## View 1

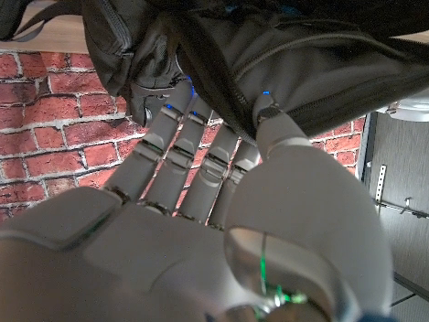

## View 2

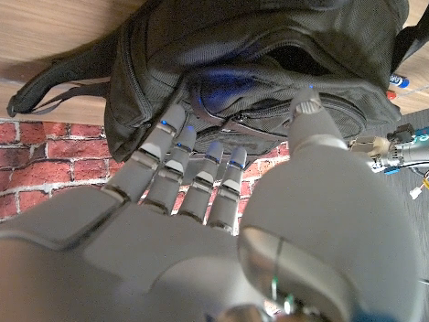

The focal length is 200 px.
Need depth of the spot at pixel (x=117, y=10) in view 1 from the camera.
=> Depth: 18.5 cm.
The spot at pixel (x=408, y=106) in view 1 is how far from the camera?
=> Its depth is about 36.2 cm.
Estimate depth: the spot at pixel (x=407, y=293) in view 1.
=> Looks like 169.0 cm.
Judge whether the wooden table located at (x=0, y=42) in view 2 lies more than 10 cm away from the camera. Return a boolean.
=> True
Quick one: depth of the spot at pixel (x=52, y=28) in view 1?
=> About 45.2 cm from the camera.
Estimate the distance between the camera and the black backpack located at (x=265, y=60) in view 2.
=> About 16.2 cm.
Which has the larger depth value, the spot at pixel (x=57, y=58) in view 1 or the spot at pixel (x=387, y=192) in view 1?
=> I'd go with the spot at pixel (x=387, y=192) in view 1.
